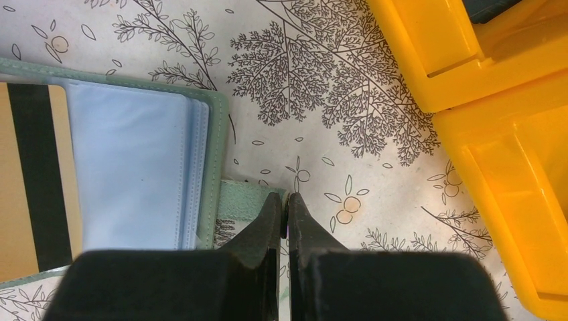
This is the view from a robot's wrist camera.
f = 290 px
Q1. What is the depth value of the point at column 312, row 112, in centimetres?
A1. 14.9 centimetres

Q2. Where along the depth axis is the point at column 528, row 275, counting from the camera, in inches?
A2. 5.3 inches

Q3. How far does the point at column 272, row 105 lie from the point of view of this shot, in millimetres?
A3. 146 millimetres

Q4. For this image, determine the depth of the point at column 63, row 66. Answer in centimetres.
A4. 13.5 centimetres

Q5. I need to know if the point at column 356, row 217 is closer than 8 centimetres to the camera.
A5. no

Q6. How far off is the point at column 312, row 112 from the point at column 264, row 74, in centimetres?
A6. 3.1 centimetres

